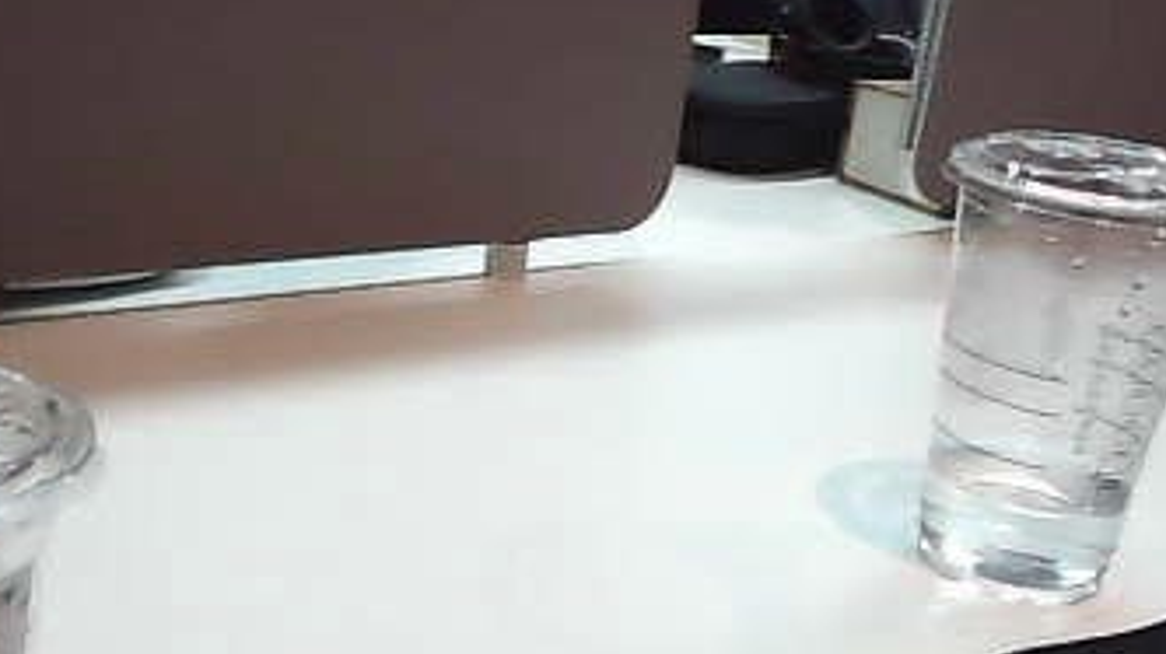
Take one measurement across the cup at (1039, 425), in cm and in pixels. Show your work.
Actual span ≈ 15.8 cm
Endpoints: (999, 586), (1110, 142)
Span in the image = √((1110 − 999)² + (586 − 142)²) = 458 px
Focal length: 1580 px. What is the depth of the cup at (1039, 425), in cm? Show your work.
Distance from the camera = focal length × actual span / span in the image = 1580 × 15.8 / 458 = 54.5 cm
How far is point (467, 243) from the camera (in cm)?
83.5
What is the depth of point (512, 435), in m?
0.660
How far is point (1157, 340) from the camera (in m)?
0.515
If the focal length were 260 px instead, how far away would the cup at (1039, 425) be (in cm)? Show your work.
Distance from the camera = focal length × actual span / span in the image = 260 × 15.8 / 458 = 9.0 cm
